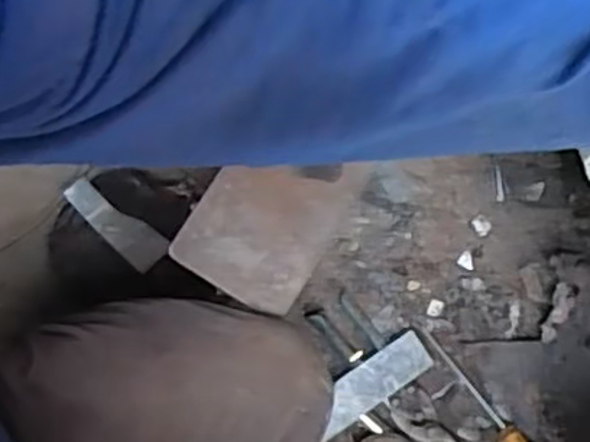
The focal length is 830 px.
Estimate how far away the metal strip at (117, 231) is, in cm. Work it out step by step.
Edge pixels: (74, 181), (158, 261)
Real size ≈ 14.1 cm
Size in the image = √((158 - 74)² + (261 - 181)²) = 116 px
Depth = focal length · real size / size in the image = 830 · 14.1 / 116 = 100.9 cm
